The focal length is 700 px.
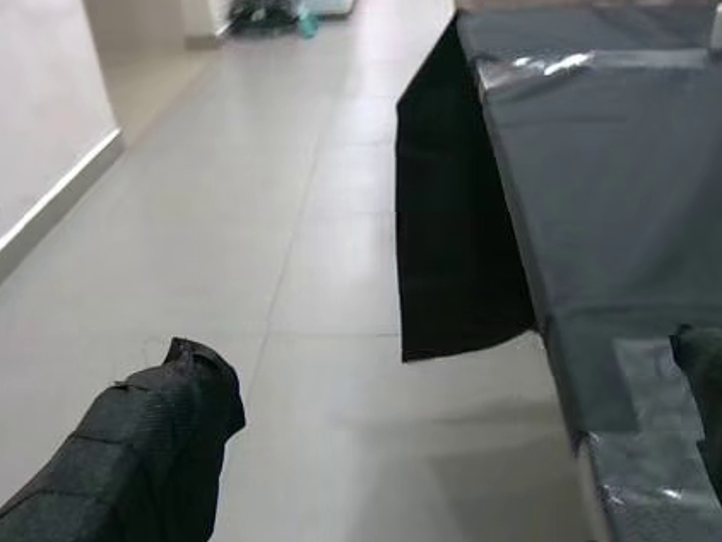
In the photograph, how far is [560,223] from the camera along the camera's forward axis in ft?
1.112

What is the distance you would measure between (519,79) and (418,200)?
1.257 ft

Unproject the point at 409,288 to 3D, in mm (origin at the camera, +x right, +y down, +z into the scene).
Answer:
(68, 25, 951)

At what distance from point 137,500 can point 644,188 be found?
340 millimetres

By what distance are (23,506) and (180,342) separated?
1.74 inches

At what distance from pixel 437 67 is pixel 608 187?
0.475m

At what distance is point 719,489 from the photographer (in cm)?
8.8

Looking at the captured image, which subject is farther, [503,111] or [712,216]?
[503,111]

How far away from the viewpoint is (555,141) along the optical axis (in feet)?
1.373

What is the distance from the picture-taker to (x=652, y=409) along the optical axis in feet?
0.748

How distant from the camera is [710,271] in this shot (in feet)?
0.958

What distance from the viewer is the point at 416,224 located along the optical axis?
90.2cm

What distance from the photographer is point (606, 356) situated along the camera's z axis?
257 mm

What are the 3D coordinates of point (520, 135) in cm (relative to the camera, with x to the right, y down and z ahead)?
(9.9, -8.3, 42.8)

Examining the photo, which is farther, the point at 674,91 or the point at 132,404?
the point at 674,91

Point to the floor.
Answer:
[305, 277]

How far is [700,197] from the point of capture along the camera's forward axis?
347mm
